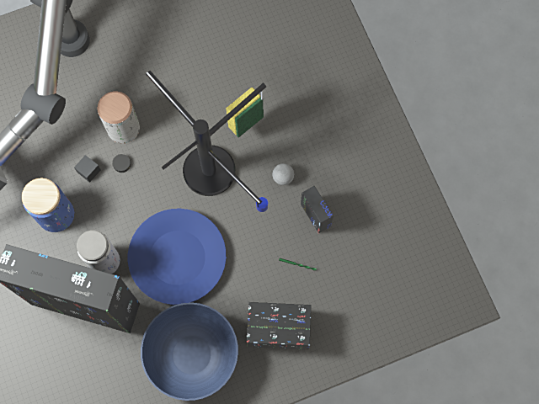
(1) What distance is the bowl at x=189, y=351 from the camera at?
Solution: 6.0ft
(2) What distance is the cap at x=121, y=163 from the camera at?
Solution: 6.3ft
(3) What distance is the box at x=68, y=289 from the camera at?
Solution: 5.2ft
(4) What distance is the jar at x=98, y=252 from the camera at?
Solution: 5.7ft
(5) What distance is point x=24, y=2 from the camera at?
Solution: 9.4ft
(6) What distance is point x=200, y=243 from the camera at?
Solution: 6.2ft
